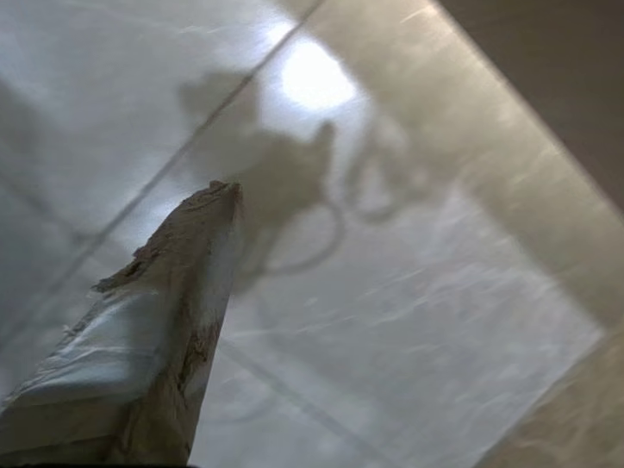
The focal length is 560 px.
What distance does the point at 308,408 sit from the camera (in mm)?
685

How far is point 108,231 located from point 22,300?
118 mm

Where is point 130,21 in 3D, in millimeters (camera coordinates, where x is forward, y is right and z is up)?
(561, -167, 200)

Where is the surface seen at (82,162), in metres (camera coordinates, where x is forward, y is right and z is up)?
(0.597, -0.223, 0.071)

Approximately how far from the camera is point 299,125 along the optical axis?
587 millimetres

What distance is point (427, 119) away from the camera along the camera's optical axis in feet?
1.916

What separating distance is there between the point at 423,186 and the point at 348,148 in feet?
0.304

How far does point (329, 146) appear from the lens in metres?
0.593

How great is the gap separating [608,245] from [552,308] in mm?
104

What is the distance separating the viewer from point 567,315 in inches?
25.89

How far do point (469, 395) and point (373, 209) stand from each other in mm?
276

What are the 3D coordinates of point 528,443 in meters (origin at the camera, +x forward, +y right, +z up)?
(0.688, 0.280, -0.272)

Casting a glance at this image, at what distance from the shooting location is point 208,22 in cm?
56.1

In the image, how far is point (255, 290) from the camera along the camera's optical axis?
2.096 ft

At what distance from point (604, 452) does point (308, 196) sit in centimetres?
44.2

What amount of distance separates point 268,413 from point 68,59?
17.05 inches

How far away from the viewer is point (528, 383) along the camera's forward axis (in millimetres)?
685

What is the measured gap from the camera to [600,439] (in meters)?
0.603
